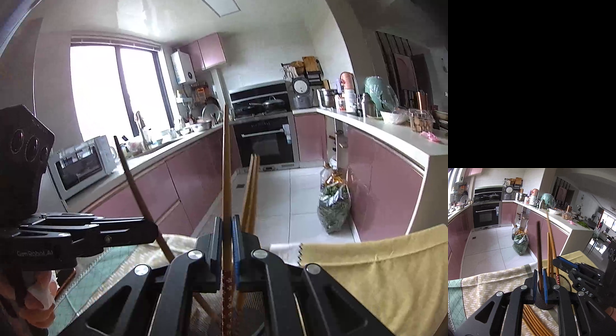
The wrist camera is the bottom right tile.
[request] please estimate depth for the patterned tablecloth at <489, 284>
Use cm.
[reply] It's 23.4 centimetres away.
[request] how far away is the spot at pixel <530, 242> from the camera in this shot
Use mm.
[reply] That's 1390 millimetres.
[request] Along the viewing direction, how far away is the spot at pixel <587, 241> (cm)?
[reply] Estimated at 92.8 centimetres.
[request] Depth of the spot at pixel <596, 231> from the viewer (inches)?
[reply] Roughly 68.1 inches.
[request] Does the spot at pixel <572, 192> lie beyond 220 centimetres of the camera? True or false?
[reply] True
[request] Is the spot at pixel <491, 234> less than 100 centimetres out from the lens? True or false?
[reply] False
